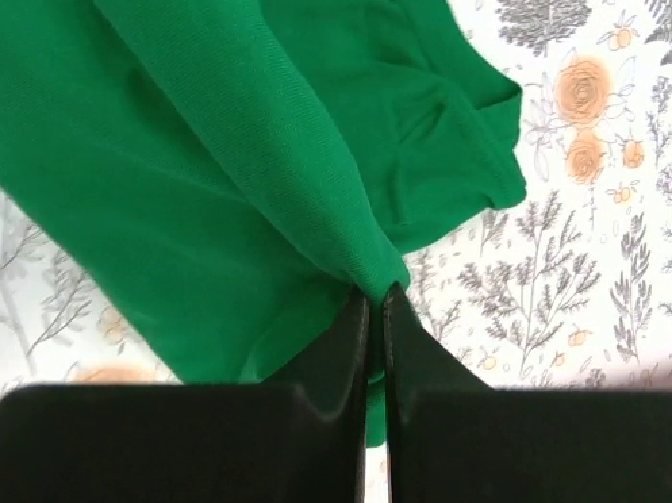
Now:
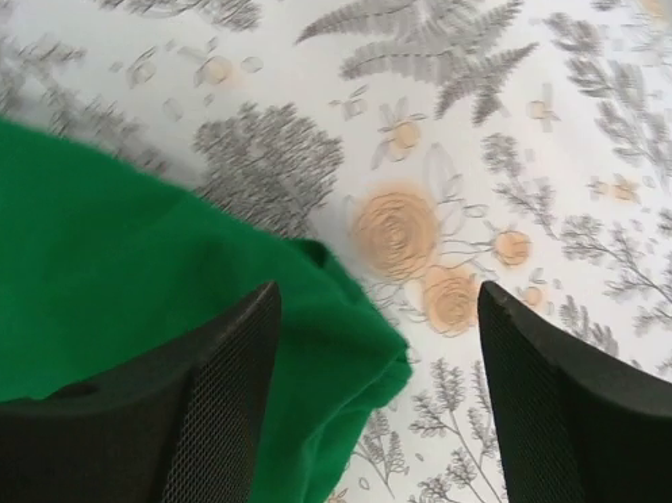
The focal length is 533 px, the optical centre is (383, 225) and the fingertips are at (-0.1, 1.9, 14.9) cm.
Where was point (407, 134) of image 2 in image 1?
[624, 38]
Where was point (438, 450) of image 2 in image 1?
[521, 248]
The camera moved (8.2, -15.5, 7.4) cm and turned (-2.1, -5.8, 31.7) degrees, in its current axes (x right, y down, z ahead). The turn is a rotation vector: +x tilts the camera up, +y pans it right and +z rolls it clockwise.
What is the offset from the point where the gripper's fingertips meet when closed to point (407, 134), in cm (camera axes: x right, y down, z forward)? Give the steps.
In image 1: (624, 38)
Lens distortion: small
Without the rotation = (624, 38) rotated by (2.1, 5.8, -31.7) degrees = (543, -112)
Parallax in y = -112 − 134 = -246 px
Pixels from centre = -112 − 225 = -337 px
Depth = (focal length × move down − pixels from centre × move ahead) / parallax = (533 × (-15.5) − (-337) × 7.4) / (-246) = (-8261.5 − (-2493.8)) / (-246) = -5767.7 / (-246) = 23.4 cm
Right of the camera = (x − centre x) × depth / focal length = (407 − 383) × 23.4 / 533 = 1.1 cm
Down from the camera = (y − centre y) × depth / focal length = (134 − 225) × 23.4 / 533 = -4.0 cm
Offset = (right, down, depth) − fingertips = (1.1, -4.0, 23.4) − (-0.1, 1.9, 14.9) = (1.2, -5.9, 8.5) cm
If I closed now, would that point be between the fingertips? no
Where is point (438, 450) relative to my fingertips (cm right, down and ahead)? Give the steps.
In image 1: (521, 248)
Lens distortion: small
Without the rotation = (521, 248) rotated by (2.1, 5.8, -31.7) degrees = (564, 136)
Parallax in y = 136 − 450 = -314 px
Pixels from centre = 136 − 225 = -89 px
Depth = (focal length × move down − pixels from centre × move ahead) / parallax = (533 × (-15.5) − (-89) × 7.4) / (-314) = (-8261.5 − (-658.6)) / (-314) = -7602.9 / (-314) = 24.2 cm
Right of the camera = (x − centre x) × depth / focal length = (438 − 383) × 24.2 / 533 = 2.5 cm
Down from the camera = (y − centre y) × depth / focal length = (450 − 225) × 24.2 / 533 = 10.2 cm
Offset = (right, down, depth) − fingertips = (2.5, 10.2, 24.2) − (-0.1, 1.9, 14.9) = (2.6, 8.3, 9.3) cm
If I closed now, would that point be between the fingertips? no
